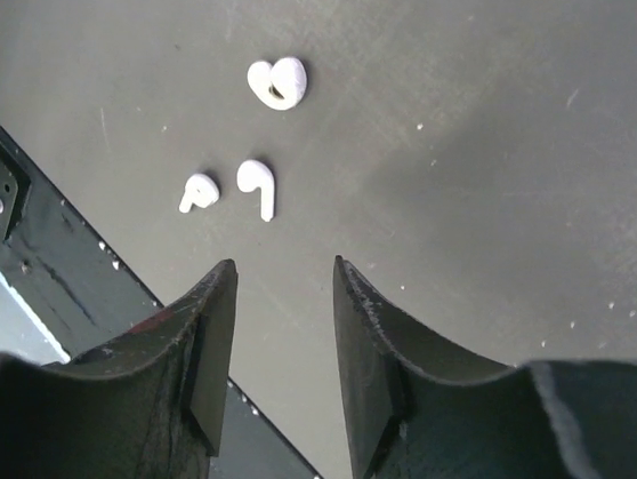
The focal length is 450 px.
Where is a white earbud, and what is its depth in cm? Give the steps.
Position in the image: (201, 190)
Endpoints: (192, 176), (201, 207)
Apparent size = sqrt((201 - 192)^2 + (207 - 176)^2) = 32 px
Actual size ≈ 1.7 cm
Depth = focal length * actual size / apparent size = 450 * 1.7 / 32 = 23.9 cm
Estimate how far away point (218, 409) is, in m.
0.110
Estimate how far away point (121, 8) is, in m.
0.243
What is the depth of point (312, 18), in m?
0.193
